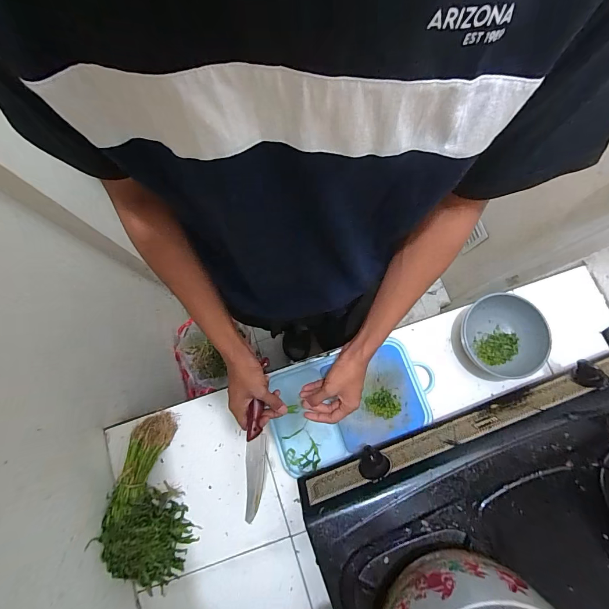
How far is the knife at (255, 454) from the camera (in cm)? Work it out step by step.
Edge pixels: (255, 399), (253, 521)
Real size across the line of sight: about 19.8 cm
Size in pixels = sqrt((255 - 253)^2 + (521 - 399)^2) = 122 px
Focal length: about 330 px
Distance = focal length * real size / size in pixels = 330 * 19.8 / 122 = 53.6 cm
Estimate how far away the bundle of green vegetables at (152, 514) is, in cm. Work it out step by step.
Edge pixels: (170, 411), (112, 577)
Real size across the line of sight: about 31.9 cm
Size in pixels = sqrt((170 - 112)^2 + (577 - 411)^2) = 176 px
Distance = focal length * real size / size in pixels = 330 * 31.9 / 176 = 59.8 cm
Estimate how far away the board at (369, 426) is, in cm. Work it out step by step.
Edge pixels: (271, 430), (434, 376)
Real size across the line of sight: about 33.9 cm
Size in pixels = sqrt((434 - 271)^2 + (430 - 376)^2) = 172 px
Distance = focal length * real size / size in pixels = 330 * 33.9 / 172 = 65.0 cm
